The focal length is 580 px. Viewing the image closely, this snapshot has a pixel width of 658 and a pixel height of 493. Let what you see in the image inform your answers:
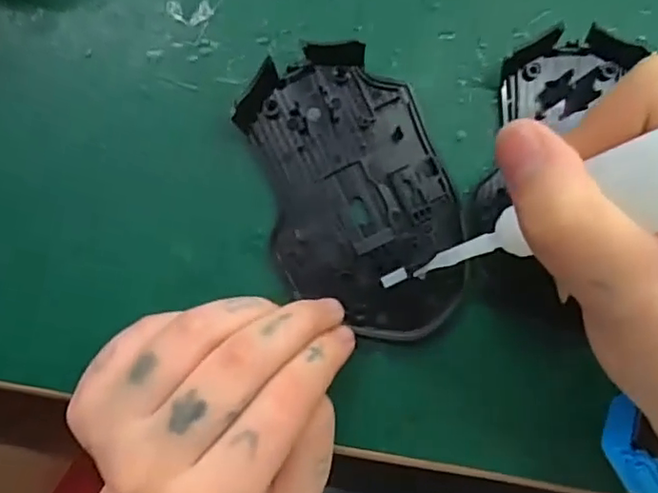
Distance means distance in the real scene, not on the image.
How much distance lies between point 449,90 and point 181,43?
109 mm

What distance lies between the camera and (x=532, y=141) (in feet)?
0.462

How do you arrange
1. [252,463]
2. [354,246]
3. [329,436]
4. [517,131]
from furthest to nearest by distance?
[354,246], [329,436], [252,463], [517,131]

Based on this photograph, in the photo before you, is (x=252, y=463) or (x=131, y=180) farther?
(x=131, y=180)

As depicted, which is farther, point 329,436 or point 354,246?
point 354,246

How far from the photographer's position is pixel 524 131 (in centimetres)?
14.2

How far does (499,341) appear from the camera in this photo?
0.755 ft

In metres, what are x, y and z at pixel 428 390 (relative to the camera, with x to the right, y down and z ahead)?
(0.040, 0.058, 0.231)

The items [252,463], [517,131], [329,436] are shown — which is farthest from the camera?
[329,436]

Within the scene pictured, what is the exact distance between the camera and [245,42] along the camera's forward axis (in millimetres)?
233

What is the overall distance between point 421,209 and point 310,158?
4.8 centimetres

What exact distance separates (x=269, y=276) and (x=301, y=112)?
2.60 inches

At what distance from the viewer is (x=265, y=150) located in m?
0.231

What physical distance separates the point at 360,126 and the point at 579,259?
118 millimetres

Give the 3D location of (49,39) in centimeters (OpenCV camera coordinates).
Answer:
(-11.0, -8.2, 23.3)

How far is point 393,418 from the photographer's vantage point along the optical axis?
9.03 inches

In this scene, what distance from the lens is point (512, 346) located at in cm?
23.0

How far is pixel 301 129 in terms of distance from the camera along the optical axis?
23.1 cm

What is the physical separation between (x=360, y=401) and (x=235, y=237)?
0.081 m

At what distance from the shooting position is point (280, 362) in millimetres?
189

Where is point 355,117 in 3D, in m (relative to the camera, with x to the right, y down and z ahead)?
(0.011, -0.051, 0.231)

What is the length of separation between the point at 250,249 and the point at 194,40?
0.283 ft

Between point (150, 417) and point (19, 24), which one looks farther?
point (19, 24)
